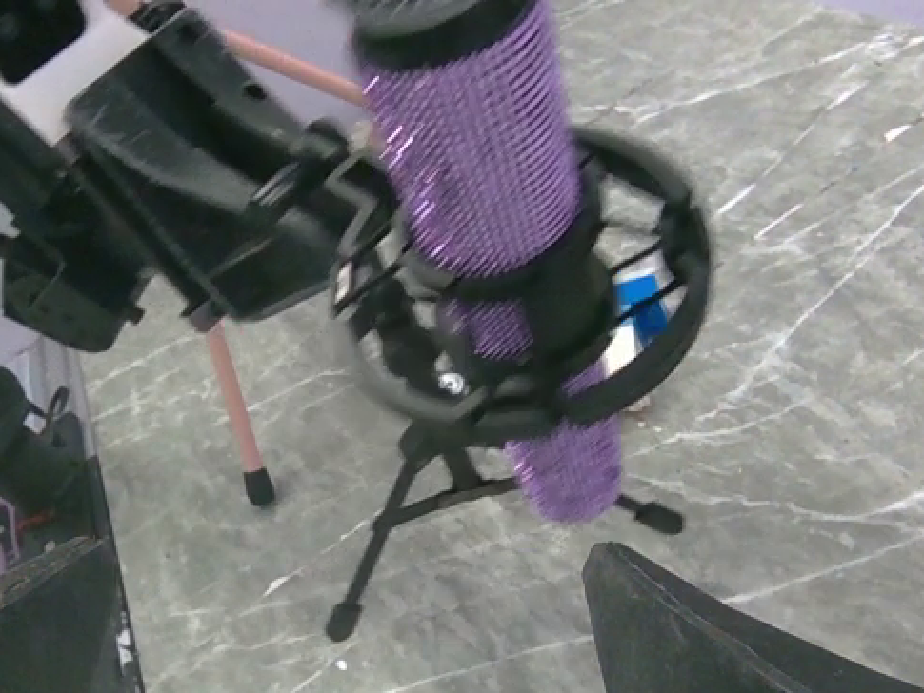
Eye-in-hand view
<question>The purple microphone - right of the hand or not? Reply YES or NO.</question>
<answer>YES</answer>
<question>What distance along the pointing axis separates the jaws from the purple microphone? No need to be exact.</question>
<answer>0.10 m</answer>
